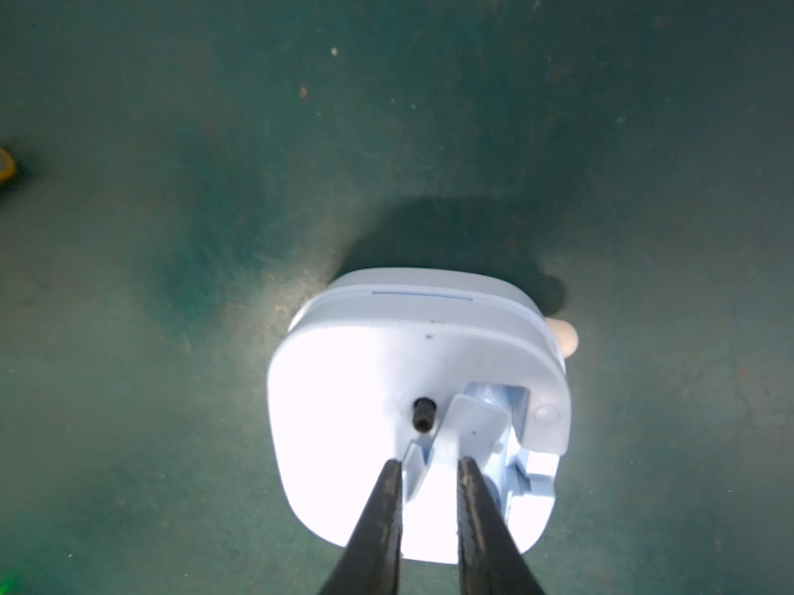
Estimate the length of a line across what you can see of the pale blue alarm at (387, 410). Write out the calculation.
True span ≈ 9.2 cm
Endpoints: (267, 398), (570, 430)
Span in pixels = √((570 - 267)² + (430 - 398)²) = 305 px
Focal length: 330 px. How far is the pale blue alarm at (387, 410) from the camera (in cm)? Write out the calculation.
Depth = focal length · true span / span in pixels = 330 · 9.2 / 305 = 10.0 cm
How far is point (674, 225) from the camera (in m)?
0.111
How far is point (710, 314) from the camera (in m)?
0.120
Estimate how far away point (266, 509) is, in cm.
18.3
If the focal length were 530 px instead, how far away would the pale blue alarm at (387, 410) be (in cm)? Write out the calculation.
Depth = focal length · true span / span in pixels = 530 · 9.2 / 305 = 16.0 cm
